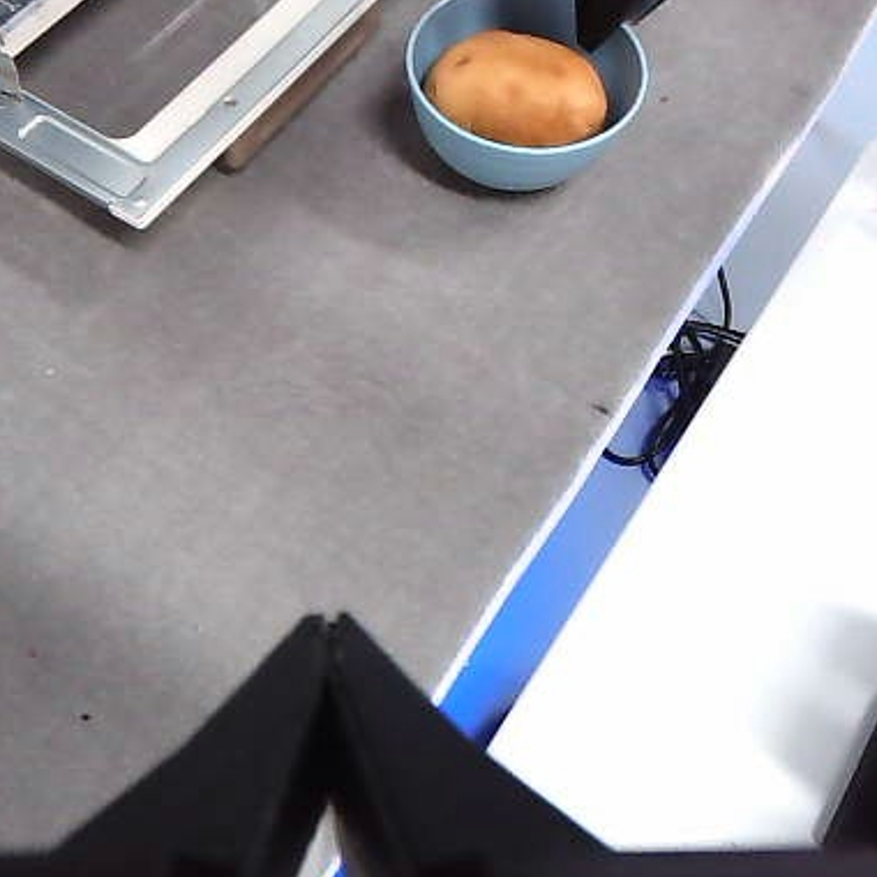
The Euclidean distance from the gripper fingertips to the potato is 17.7 inches.
